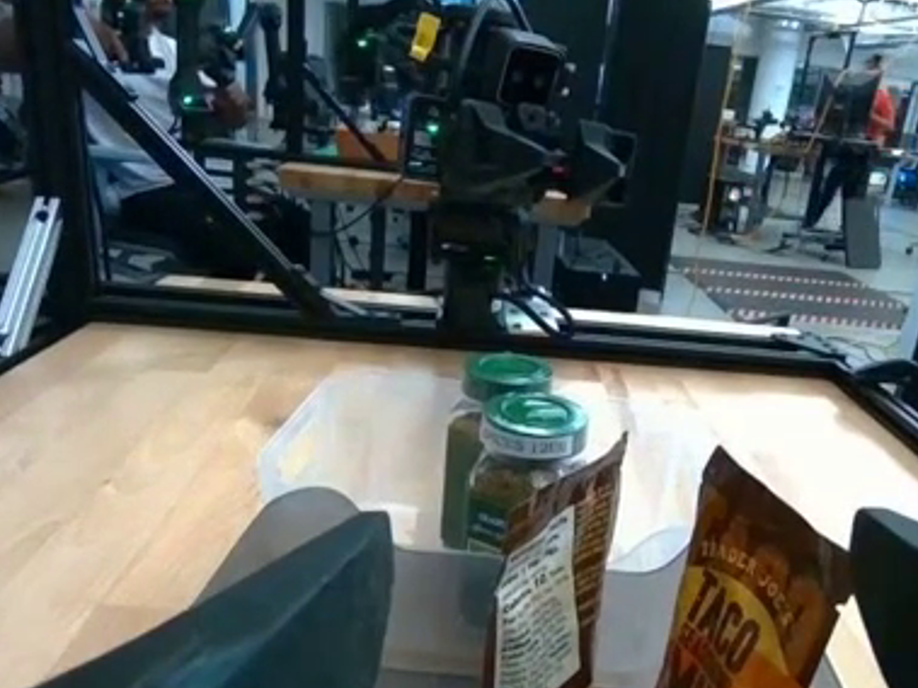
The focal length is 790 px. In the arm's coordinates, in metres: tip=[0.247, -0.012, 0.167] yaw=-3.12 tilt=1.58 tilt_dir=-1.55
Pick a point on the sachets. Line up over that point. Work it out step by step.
Sachets: at (747, 626)
Going straight down, the gripper lands: below the picture
Offset right in the picture: about 0.064 m
Offset up in the picture: about 0.119 m
Picture right, in the arm's axes = (cos(yaw), sin(yaw)) = (cos(-3.12), sin(-3.12)) = (-1.000, -0.022)
Picture up, in the arm's axes = (-sin(yaw), cos(yaw)) = (0.022, -1.000)
Move = offset right * picture right + offset up * picture up = 0.064 * (-1.000, -0.022) + 0.119 * (0.022, -1.000) = (-0.061, -0.120) m
Goal = tip + move = (0.247, -0.012) + (-0.061, -0.120) = (0.186, -0.132) m
Distance to move = sqrt((-0.061)^2 + (-0.120)^2) = 0.135 m
Lined up before moving (within 0.02 m)? 0.135 >= 0.02, so no
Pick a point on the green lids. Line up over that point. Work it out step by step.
Green lids: at (534, 422)
Going straight down, the gripper lands: below the picture
Offset right in the picture: about -0.011 m
Offset up in the picture: about 0.208 m
Picture right, in the arm's axes = (cos(yaw), sin(yaw)) = (cos(-3.12), sin(-3.12)) = (-1.000, -0.022)
Picture up, in the arm's axes = (-sin(yaw), cos(yaw)) = (0.022, -1.000)
Move = offset right * picture right + offset up * picture up = -0.011 * (-1.000, -0.022) + 0.208 * (0.022, -1.000) = (0.016, -0.208) m
Goal = tip + move = (0.247, -0.012) + (0.016, -0.208) = (0.263, -0.220) m
Distance to move = sqrt(0.016^2 + (-0.208)^2) = 0.209 m
Lined up before moving (within 0.02 m)? 0.209 >= 0.02, so no
